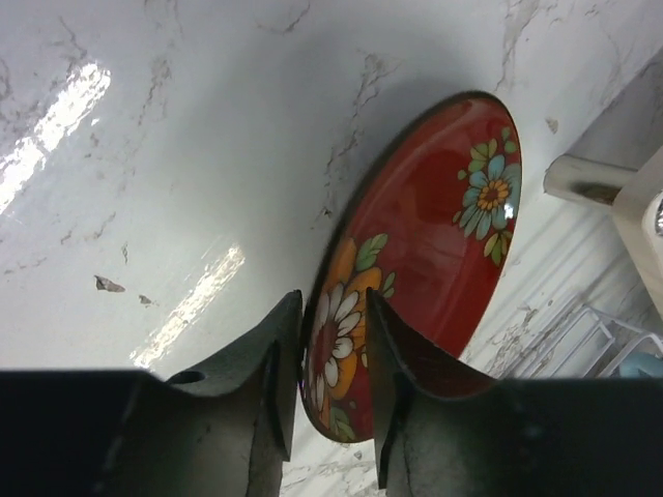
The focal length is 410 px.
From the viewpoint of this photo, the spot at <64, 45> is 13.4 cm away.
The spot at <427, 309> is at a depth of 22.2 cm.
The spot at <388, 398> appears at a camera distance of 7.3 cm.
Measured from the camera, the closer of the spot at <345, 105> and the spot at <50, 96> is the spot at <50, 96>.
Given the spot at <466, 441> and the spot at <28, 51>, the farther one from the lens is the spot at <28, 51>.
